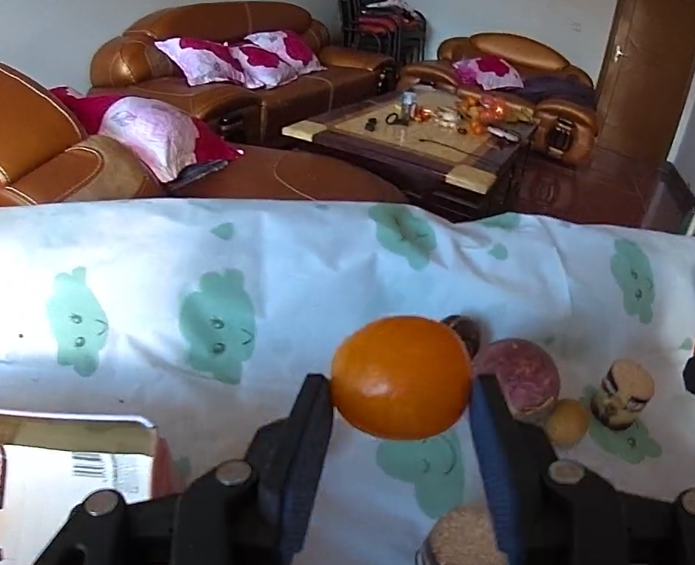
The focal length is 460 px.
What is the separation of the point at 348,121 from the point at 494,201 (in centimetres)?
65.2

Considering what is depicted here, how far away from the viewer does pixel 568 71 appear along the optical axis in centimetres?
313.2

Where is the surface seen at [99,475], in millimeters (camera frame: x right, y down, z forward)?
(-120, 90, 178)

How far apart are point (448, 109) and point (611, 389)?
1972 millimetres

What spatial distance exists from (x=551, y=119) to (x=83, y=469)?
10.801ft

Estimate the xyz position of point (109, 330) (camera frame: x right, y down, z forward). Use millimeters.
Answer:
(-140, 28, 239)

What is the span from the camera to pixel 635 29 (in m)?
2.994

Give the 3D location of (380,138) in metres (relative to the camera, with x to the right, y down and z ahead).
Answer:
(0.113, -0.517, 1.575)

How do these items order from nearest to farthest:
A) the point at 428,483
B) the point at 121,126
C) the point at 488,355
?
the point at 428,483 < the point at 488,355 < the point at 121,126

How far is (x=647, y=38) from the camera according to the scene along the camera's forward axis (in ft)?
9.796

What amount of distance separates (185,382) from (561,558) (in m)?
0.211

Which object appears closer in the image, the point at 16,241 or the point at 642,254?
the point at 16,241

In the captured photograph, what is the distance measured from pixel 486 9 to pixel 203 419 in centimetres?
434.0

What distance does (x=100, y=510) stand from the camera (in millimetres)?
69

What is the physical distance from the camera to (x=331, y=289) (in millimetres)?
254

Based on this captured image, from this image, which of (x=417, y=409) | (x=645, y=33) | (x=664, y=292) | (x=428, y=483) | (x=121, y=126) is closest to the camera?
(x=417, y=409)

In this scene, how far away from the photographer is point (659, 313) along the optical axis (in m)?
0.279

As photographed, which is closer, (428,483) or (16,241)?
(428,483)

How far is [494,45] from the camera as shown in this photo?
10.831 ft

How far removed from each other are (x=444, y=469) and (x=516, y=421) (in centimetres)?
12.6

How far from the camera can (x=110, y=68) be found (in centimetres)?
194.9

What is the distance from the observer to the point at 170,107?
1246 mm

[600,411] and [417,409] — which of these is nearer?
[417,409]
